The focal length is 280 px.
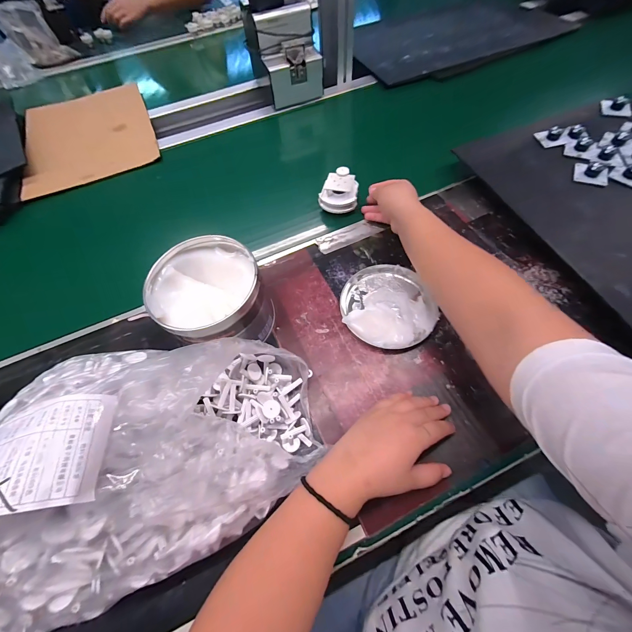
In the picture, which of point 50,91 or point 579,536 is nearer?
point 579,536

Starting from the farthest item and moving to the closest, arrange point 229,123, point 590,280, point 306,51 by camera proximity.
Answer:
point 229,123
point 306,51
point 590,280

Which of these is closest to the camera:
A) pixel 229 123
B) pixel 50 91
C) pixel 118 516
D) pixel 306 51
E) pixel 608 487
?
pixel 608 487

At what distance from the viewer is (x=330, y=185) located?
0.473 metres

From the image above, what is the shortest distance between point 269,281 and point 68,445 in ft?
0.953

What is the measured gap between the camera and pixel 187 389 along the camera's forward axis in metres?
0.248

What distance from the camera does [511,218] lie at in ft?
1.447

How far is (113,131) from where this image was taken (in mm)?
681

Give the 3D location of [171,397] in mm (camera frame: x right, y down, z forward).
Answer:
(-123, 69, 242)

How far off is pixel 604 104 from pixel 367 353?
0.652 metres

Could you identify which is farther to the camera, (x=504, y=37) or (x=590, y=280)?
(x=504, y=37)

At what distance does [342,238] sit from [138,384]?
347 mm

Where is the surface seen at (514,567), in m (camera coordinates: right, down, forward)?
(0.147, 0.186, 0.210)

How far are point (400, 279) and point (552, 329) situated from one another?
0.203 meters

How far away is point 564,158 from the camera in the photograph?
0.471 meters

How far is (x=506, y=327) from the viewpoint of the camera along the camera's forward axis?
0.268 m

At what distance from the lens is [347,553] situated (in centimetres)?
27.8

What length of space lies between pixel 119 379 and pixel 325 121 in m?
0.806

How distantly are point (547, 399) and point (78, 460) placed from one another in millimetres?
343

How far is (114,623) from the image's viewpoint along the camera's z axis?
0.265 meters

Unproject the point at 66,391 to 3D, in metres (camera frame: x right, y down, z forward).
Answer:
(-0.228, 0.070, 0.260)

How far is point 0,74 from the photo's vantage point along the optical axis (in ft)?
2.619
